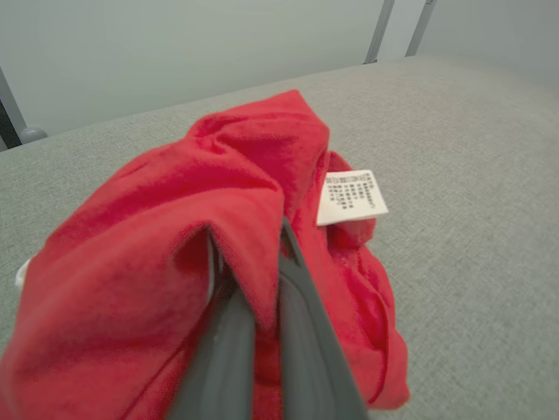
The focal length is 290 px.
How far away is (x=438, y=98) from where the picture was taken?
384 mm

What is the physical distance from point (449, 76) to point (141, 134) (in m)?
0.492

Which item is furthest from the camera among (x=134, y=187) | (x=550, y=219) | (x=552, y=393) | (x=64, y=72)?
(x=64, y=72)

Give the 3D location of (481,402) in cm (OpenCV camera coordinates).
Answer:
(9.2, 8.7, 12.8)

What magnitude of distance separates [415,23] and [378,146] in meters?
0.909

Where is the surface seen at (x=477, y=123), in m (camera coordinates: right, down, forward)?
(0.233, -0.101, 0.335)

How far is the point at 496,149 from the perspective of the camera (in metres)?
0.294

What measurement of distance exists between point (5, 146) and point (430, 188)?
616 millimetres

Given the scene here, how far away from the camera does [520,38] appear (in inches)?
28.37

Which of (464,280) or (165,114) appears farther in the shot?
(165,114)

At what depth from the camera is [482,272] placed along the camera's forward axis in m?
0.178

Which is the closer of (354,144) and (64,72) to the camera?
(354,144)

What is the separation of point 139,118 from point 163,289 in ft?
0.917

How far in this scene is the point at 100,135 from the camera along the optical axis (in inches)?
10.19

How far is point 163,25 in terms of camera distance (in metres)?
0.496

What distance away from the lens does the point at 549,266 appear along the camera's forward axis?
0.627ft

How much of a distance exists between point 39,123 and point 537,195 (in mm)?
675

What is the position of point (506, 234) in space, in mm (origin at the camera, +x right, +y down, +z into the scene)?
(163, 18, 206)

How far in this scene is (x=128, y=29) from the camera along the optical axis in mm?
462

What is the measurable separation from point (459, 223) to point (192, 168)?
0.195 metres

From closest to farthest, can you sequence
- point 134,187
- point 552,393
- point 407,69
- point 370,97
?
1. point 134,187
2. point 552,393
3. point 370,97
4. point 407,69

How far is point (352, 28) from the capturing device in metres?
0.869

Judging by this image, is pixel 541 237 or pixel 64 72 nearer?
pixel 541 237
